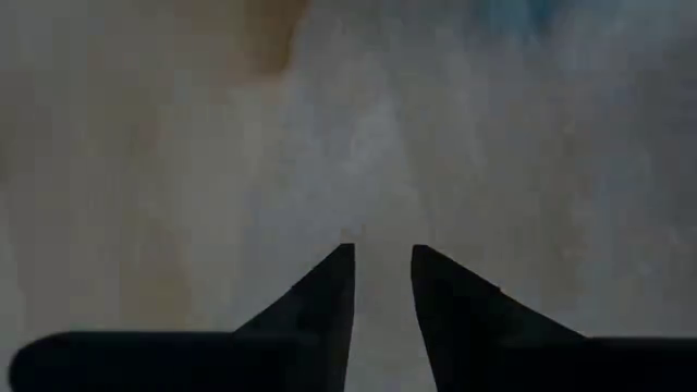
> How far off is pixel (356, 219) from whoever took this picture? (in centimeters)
About 19.0 cm
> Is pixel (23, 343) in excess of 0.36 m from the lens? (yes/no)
No
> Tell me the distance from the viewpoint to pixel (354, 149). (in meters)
About 0.194 m
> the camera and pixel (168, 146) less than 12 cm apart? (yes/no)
No
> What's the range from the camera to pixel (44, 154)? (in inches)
About 7.6 in
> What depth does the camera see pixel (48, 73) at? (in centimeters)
About 19.8 cm
